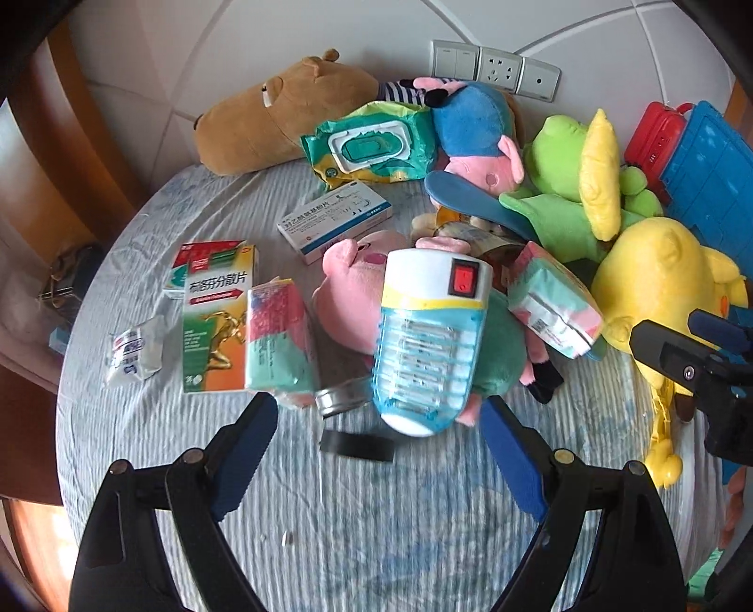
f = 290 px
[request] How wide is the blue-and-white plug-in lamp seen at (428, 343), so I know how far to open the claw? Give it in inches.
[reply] 2.5
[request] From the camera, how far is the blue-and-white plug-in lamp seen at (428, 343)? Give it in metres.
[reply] 0.167
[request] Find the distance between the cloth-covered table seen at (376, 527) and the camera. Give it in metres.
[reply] 0.195
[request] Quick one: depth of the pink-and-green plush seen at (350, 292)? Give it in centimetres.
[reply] 21.1
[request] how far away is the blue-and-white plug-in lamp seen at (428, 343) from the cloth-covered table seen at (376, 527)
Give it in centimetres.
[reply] 16.3
